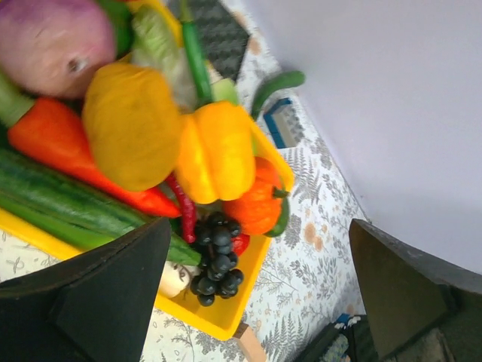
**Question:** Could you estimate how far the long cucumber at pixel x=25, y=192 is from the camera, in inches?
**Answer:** around 8.0 inches

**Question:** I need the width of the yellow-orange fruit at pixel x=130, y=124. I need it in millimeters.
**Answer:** around 63 millimeters

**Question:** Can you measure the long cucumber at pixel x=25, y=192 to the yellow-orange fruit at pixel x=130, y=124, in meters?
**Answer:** around 0.080 meters

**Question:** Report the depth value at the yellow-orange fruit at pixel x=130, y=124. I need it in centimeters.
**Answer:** around 20.4 centimeters

